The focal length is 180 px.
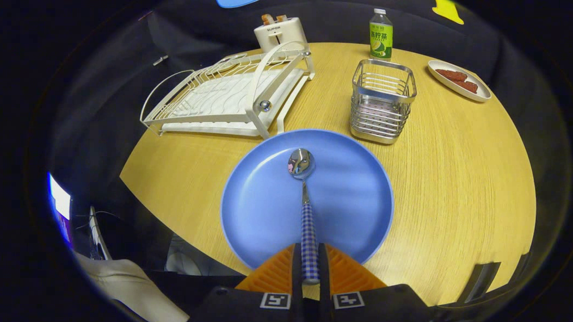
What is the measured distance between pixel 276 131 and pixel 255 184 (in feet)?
0.355

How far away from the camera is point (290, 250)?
4.90 inches

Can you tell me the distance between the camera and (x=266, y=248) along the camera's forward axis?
16.6 centimetres

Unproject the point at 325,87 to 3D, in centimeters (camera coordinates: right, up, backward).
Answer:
(7.3, 17.1, -32.6)

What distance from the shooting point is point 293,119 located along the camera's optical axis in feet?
0.953

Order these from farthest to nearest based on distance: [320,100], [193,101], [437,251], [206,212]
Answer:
[193,101] > [320,100] > [206,212] > [437,251]

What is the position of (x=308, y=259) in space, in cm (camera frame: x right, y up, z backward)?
(1.4, -8.1, -11.0)

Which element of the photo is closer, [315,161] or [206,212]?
[315,161]

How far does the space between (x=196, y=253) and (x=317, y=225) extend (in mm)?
1124

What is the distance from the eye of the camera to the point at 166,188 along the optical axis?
0.289 m

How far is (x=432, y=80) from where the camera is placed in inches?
10.91

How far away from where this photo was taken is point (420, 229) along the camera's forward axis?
0.136 meters

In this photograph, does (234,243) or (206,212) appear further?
(206,212)

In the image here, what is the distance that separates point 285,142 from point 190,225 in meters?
0.199

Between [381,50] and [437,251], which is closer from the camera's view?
[437,251]

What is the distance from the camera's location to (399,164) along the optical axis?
0.626 ft

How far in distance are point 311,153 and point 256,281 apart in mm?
169

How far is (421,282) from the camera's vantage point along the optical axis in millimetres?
99

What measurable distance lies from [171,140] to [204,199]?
0.249 meters

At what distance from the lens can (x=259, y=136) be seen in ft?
0.920

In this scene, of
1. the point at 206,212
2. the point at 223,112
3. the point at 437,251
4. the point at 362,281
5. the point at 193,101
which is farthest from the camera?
the point at 193,101

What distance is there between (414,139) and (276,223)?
225mm

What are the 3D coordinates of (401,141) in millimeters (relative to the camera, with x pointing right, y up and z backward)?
(157, 36, -209)
